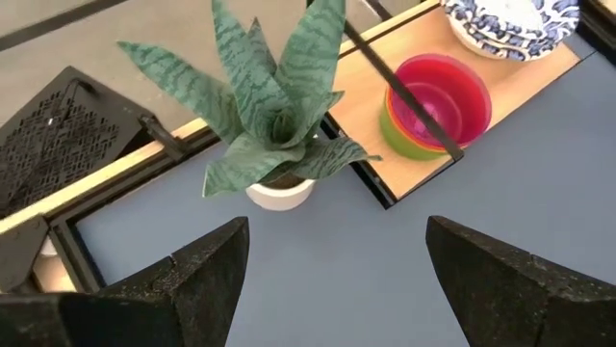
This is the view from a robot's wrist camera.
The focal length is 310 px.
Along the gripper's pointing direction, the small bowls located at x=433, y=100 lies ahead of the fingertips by 31 centimeters.
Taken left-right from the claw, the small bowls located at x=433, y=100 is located 15 centimeters to the right.
